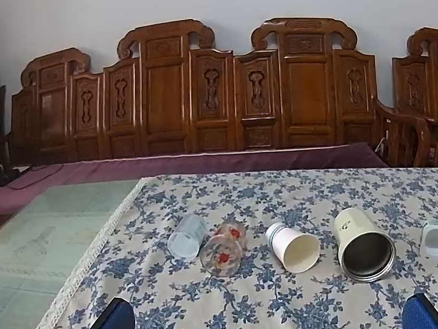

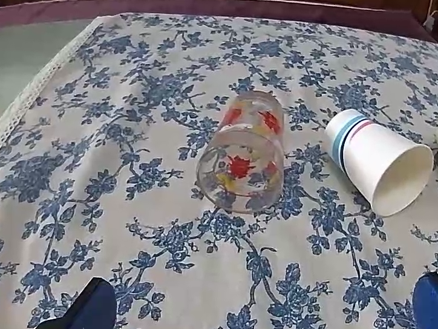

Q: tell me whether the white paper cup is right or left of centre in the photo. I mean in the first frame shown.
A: Right.
